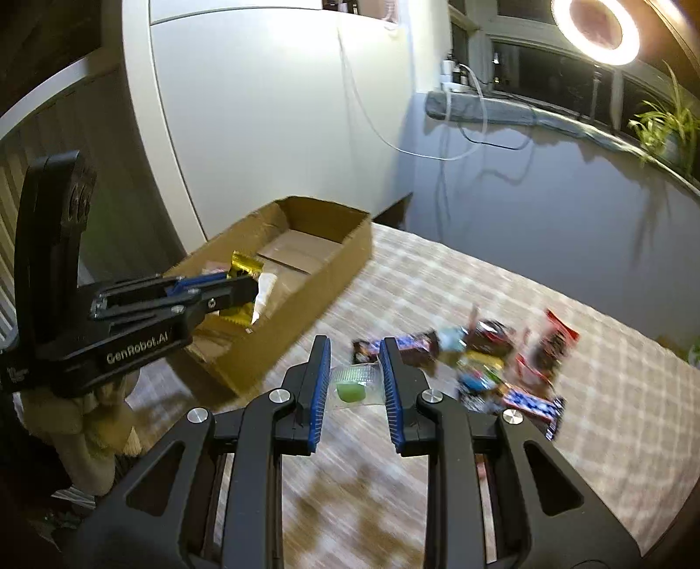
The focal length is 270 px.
Could you estimate how far the box @ (346, 258) is from the camera? Answer: Depth: 11.8 inches.
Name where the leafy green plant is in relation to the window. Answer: On the ledge beside the window
What's the camera's distance to pixel (568, 160)? Answer: About 17.2 inches.
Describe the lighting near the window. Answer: A bright ring light glows in front of the window, while the panes behind it look dark.
Let me know how far beyond the gold candy @ (245, 265) pixel (161, 265) sits along the viewing direction. Answer: by 9.5 inches
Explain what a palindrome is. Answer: A palindrome is a word or phrase that reads the same forwards and backwards, such as "level".
Find the depth of the plaid tablecloth @ (438, 280). Answer: The depth is 12.6 inches.
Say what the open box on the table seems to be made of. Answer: The open box seems to be made of brown cardboard.
